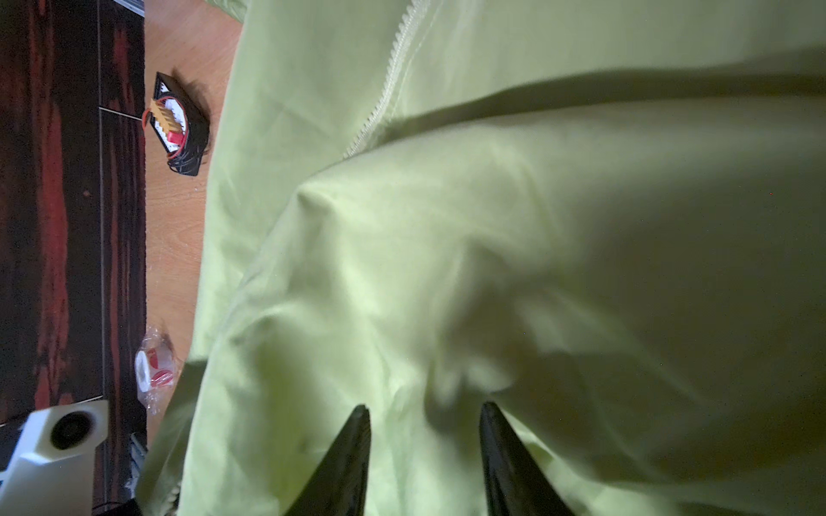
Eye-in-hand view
Is the zipper teeth at (411, 18) positioned less than 30 centimeters from the arm's fingertips?
(A) No
(B) Yes

B

